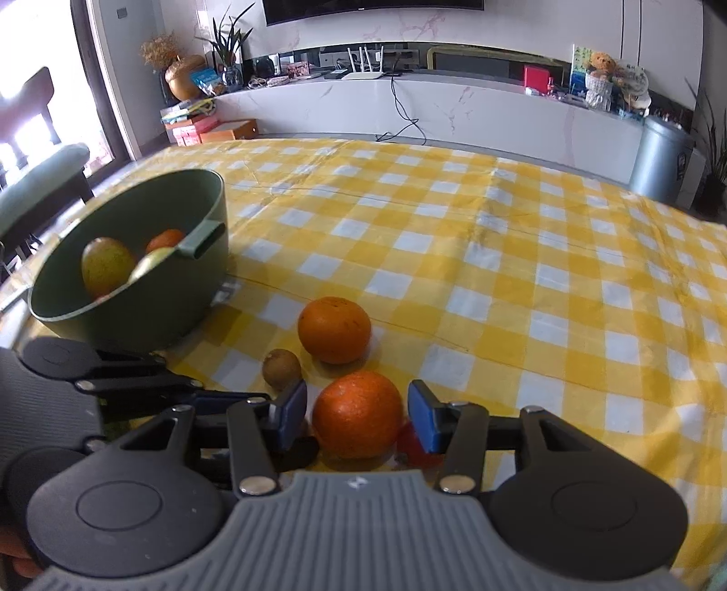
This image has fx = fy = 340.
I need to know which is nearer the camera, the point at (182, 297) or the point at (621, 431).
The point at (621, 431)
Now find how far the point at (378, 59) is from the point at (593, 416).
1.848 m
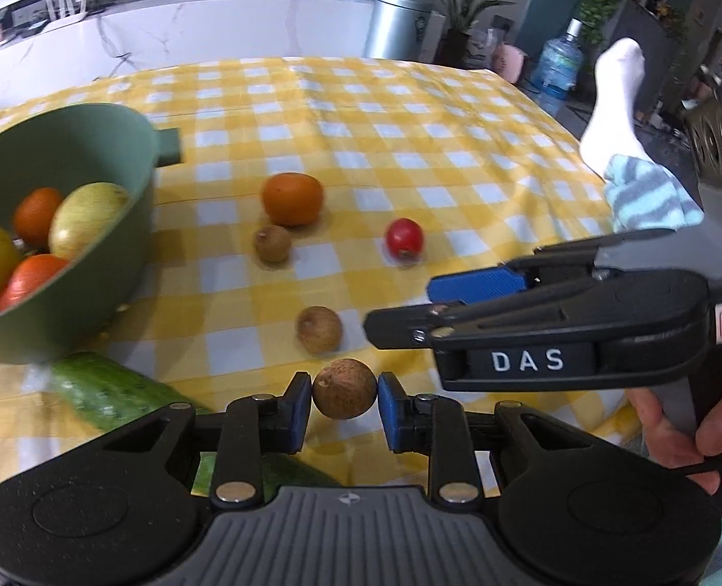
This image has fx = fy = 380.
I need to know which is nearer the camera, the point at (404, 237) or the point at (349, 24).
The point at (404, 237)
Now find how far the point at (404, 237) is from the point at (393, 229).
0.010 m
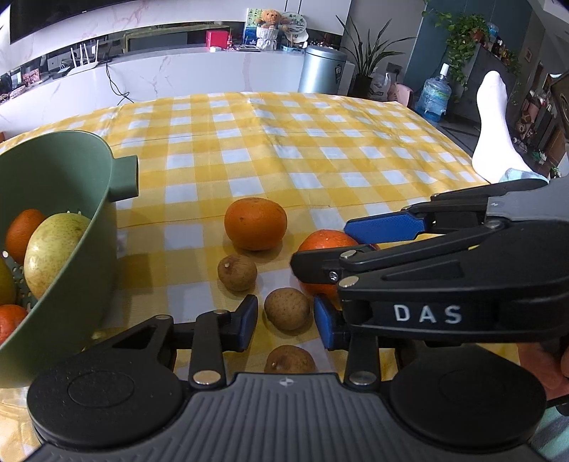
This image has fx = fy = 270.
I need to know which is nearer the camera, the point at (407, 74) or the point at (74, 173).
The point at (74, 173)
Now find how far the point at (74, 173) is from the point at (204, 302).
0.151 m
